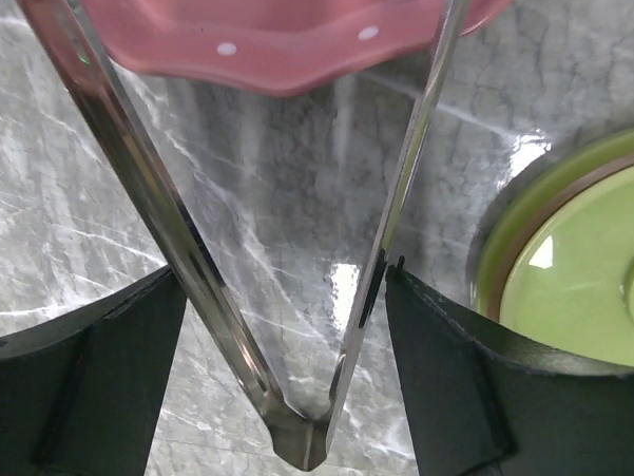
Operator: Is the pink plate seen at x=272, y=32 on the gripper's line, within 1 in? Reply YES or NO.
Robot: NO
